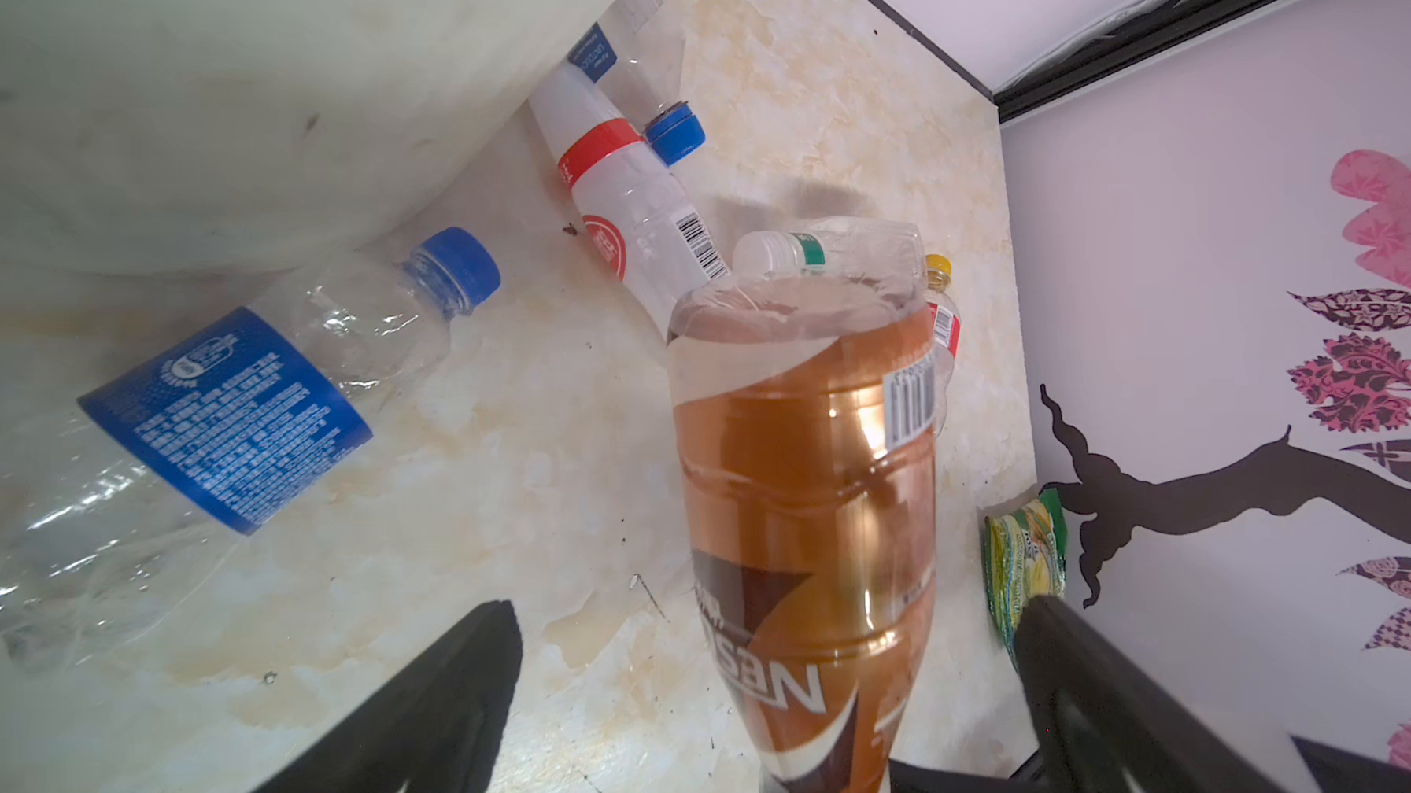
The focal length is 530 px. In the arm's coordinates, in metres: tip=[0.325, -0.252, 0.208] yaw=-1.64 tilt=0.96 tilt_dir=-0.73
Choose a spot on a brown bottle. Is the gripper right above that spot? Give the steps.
Brown bottle: at (794, 647)
Spot straight below the gripper: (740, 629)
Error right in the image ≈ 0.009 m
Error up in the image ≈ -0.003 m
Image right, in the arm's axes = (cos(yaw), sin(yaw)) = (cos(-1.64), sin(-1.64)) = (-0.069, -0.998)
Image up, in the arm's axes = (-sin(yaw), cos(yaw)) = (0.998, -0.069)
Move = error right × image right + error up × image up = 0.009 × (-0.069, -0.998) + (-0.003) × (0.998, -0.069) = (-0.004, -0.009) m
Target = tip + move = (0.325, -0.252) + (-0.004, -0.009) = (0.321, -0.261) m
Length of the move = √((-0.004)² + (-0.009)²) = 0.010 m
Lined up (within 0.02 m)? 0.010 < 0.02, so yes
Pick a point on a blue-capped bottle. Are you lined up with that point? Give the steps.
Blue-capped bottle: at (160, 470)
Spot straight below the gripper: (740, 629)
Error right in the image ≈ -0.092 m
Error up in the image ≈ 0.028 m
Image right, in the arm's axes = (cos(yaw), sin(yaw)) = (cos(-1.64), sin(-1.64)) = (-0.069, -0.998)
Image up, in the arm's axes = (-sin(yaw), cos(yaw)) = (0.998, -0.069)
Move = error right × image right + error up × image up = -0.092 × (-0.069, -0.998) + 0.028 × (0.998, -0.069) = (0.034, 0.090) m
Target = tip + move = (0.325, -0.252) + (0.034, 0.090) = (0.359, -0.162) m
Length of the move = √(0.034² + 0.090²) = 0.096 m
Lined up (within 0.02 m)? 0.096 ≥ 0.02, so no
